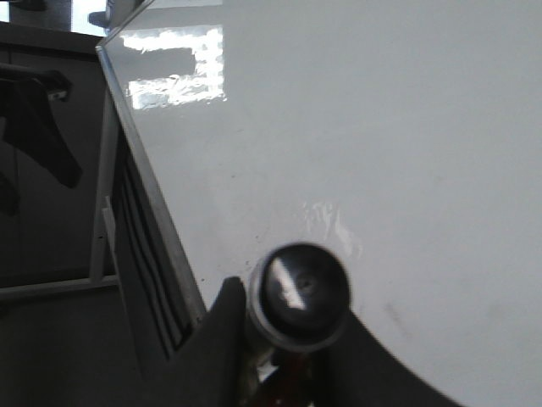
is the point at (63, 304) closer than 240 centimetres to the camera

Yes

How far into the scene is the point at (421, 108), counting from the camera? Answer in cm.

37.3 centimetres

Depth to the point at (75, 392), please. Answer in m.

1.127 metres

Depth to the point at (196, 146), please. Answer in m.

0.526 metres

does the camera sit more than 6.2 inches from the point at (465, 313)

Yes

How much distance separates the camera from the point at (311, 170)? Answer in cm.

41.2 centimetres

